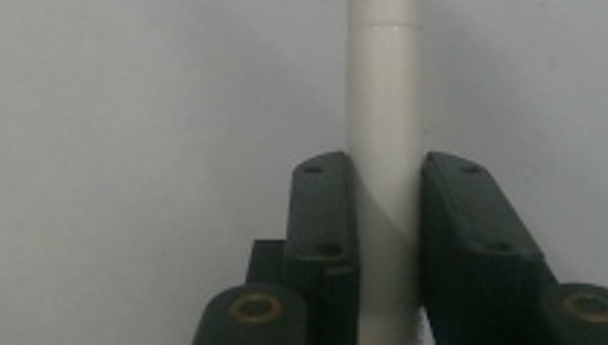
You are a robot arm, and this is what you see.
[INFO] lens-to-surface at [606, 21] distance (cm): 17.0
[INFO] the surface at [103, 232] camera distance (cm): 14.6
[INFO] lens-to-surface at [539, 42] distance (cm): 16.6
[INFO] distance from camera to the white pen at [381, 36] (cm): 9.6
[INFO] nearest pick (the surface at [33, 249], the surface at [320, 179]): surface at [320, 179]
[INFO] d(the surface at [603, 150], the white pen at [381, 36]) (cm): 9.6
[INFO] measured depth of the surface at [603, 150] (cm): 16.3
